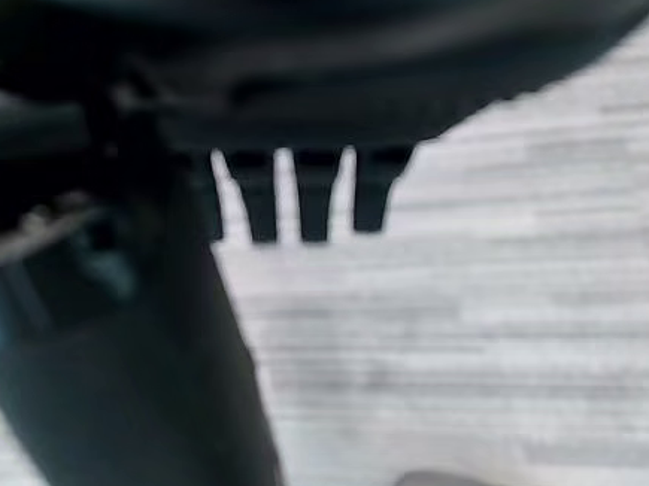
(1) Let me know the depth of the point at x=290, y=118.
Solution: In this image, the depth of the point at x=290, y=118 is roughly 63 millimetres.
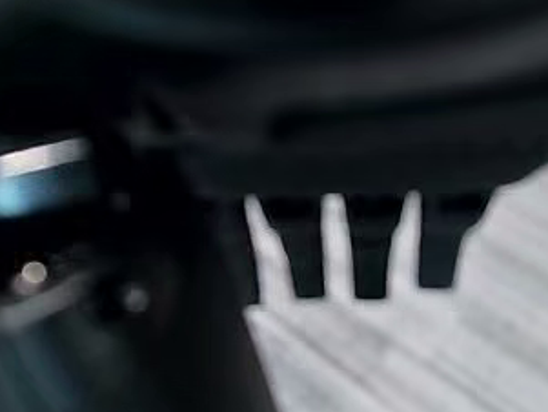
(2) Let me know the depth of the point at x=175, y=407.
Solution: In this image, the depth of the point at x=175, y=407 is roughly 73 millimetres.
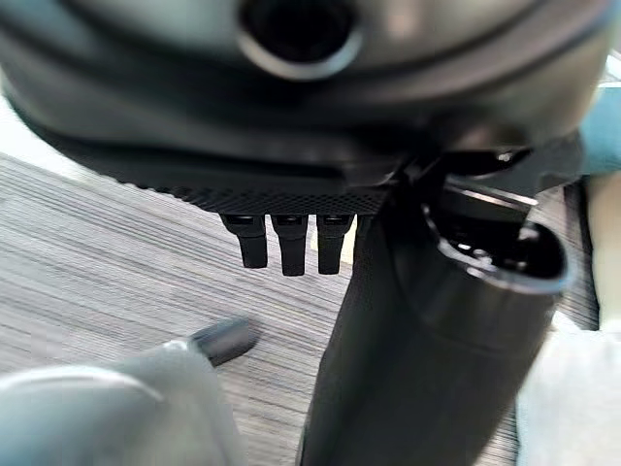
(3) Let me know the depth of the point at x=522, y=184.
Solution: In this image, the depth of the point at x=522, y=184 is roughly 61 millimetres.
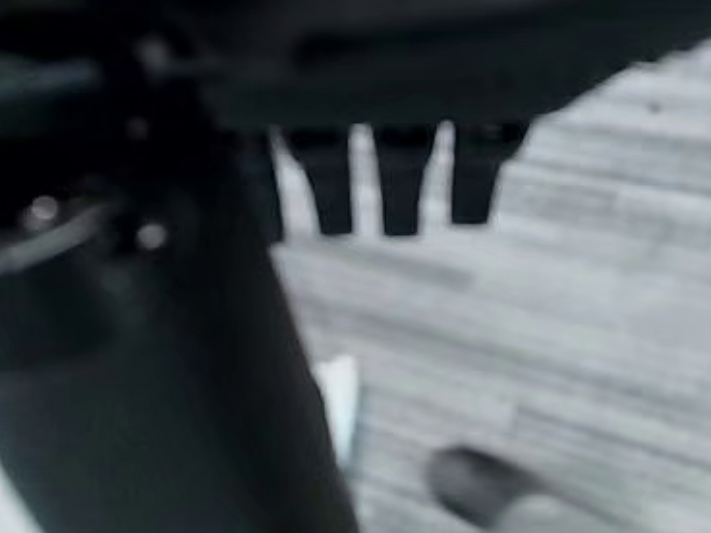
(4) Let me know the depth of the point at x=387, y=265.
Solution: In this image, the depth of the point at x=387, y=265 is roughly 637 millimetres.
